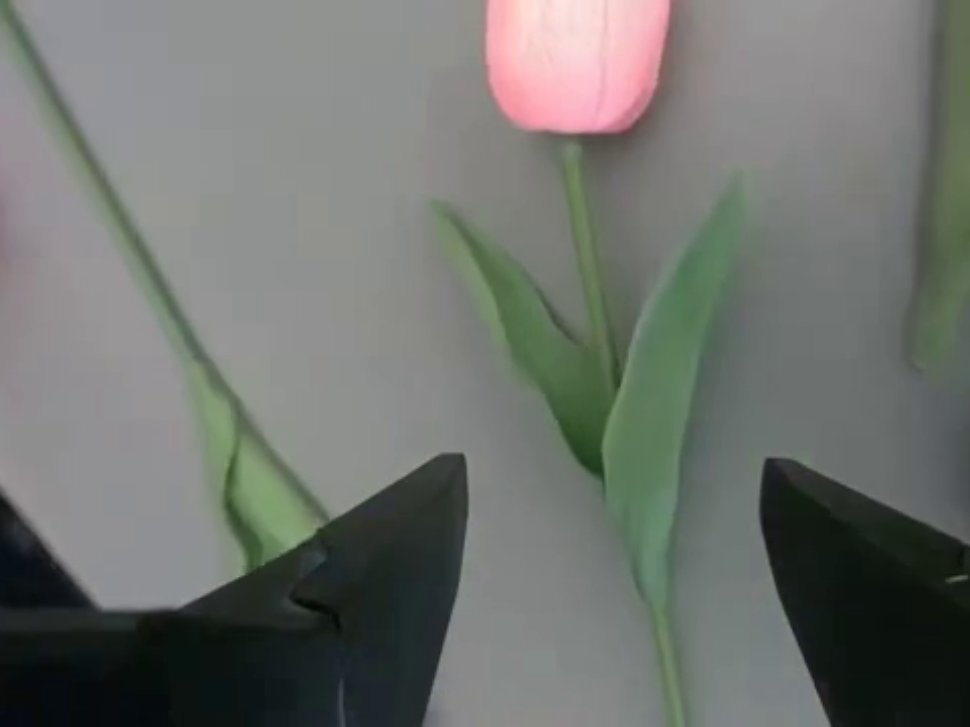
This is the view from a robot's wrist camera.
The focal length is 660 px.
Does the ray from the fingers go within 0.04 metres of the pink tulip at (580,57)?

nope

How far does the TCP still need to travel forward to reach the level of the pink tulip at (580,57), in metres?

0.035 metres

